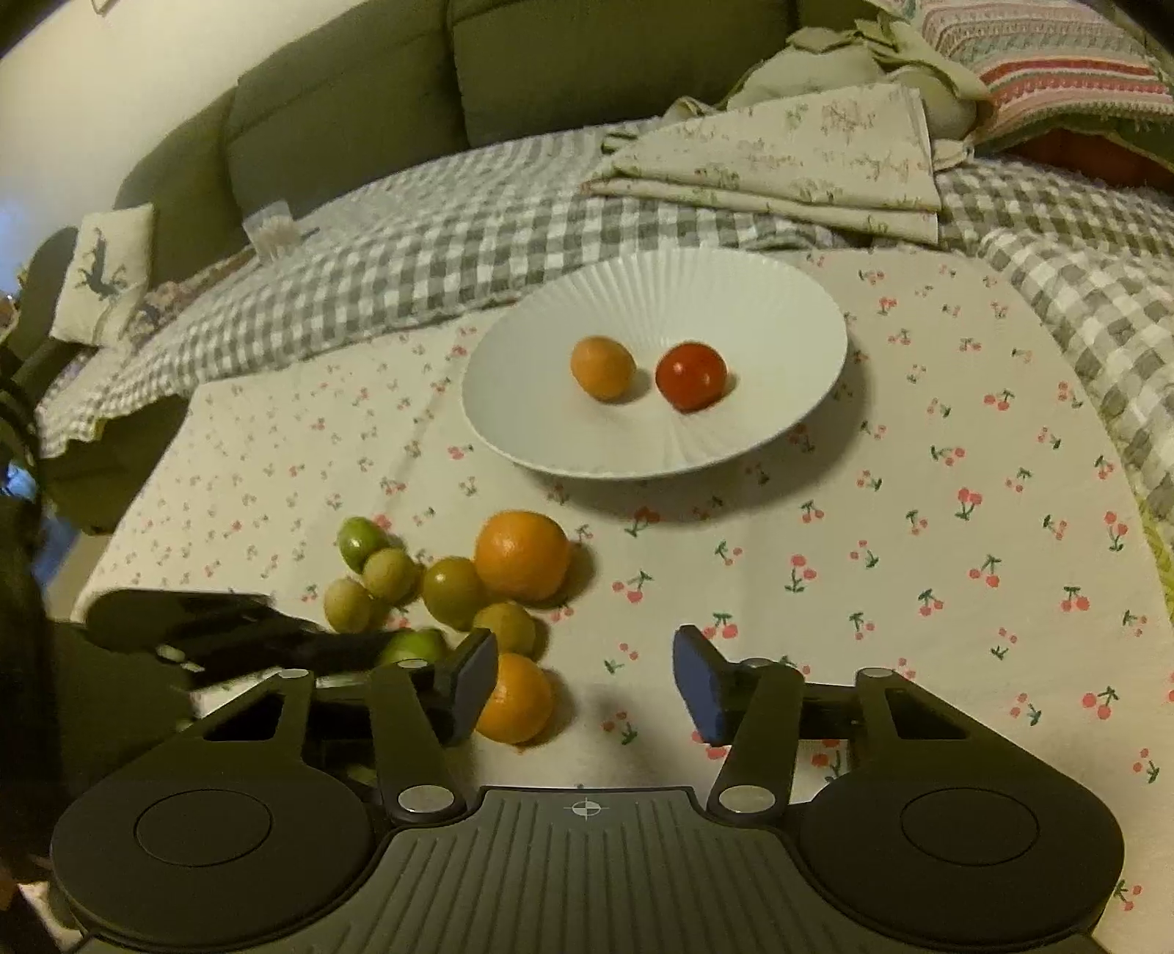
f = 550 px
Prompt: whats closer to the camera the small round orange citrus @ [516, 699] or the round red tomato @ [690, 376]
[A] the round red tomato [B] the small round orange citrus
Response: [B] the small round orange citrus

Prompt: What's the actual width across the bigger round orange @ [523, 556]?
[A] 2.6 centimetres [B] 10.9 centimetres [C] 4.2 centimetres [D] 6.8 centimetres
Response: [C] 4.2 centimetres

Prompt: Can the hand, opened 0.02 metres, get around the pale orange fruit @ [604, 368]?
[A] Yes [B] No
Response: [B] No

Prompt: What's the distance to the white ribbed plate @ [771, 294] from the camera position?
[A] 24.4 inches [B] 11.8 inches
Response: [B] 11.8 inches

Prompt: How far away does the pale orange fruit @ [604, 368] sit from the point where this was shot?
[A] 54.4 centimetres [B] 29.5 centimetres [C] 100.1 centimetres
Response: [B] 29.5 centimetres

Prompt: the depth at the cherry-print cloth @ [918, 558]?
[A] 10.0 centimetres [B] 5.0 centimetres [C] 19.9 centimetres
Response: [C] 19.9 centimetres

